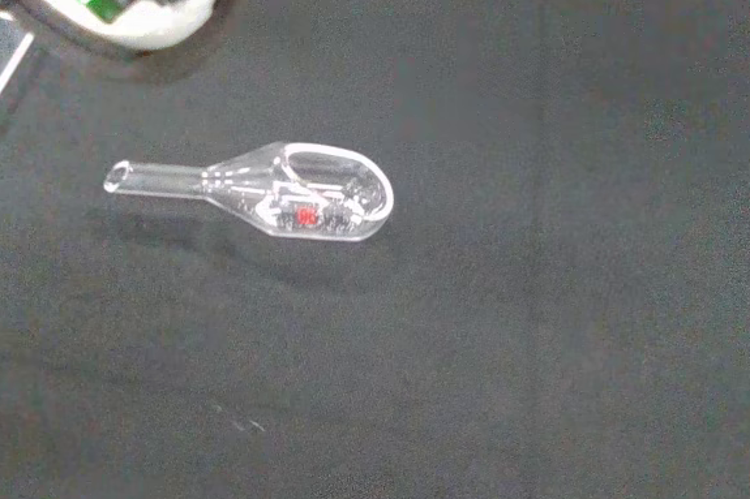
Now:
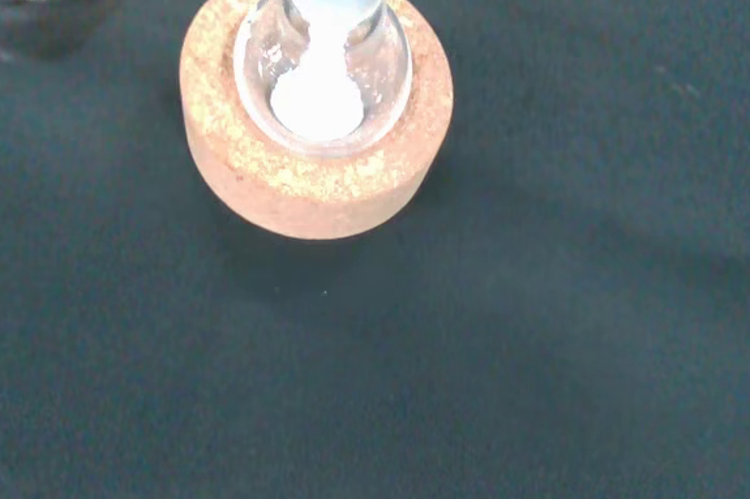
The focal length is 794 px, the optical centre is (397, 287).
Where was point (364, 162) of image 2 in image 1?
out of view
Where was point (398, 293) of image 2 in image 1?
out of view
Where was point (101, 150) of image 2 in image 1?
out of view
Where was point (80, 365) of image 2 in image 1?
out of view
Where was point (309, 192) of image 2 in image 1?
out of view
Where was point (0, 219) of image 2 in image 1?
out of view
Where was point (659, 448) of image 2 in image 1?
out of view
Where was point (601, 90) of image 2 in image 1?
[143, 444]
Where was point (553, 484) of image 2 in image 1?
out of view
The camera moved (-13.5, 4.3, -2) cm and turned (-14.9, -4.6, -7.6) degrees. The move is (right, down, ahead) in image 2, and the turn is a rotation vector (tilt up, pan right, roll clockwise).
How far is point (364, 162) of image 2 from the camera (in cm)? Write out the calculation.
In image 1: out of view, so can't triangulate
Estimated depth ≈ 22.4 cm
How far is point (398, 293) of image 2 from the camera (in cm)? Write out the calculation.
In image 1: out of view, so can't triangulate
Estimated depth ≈ 24.7 cm
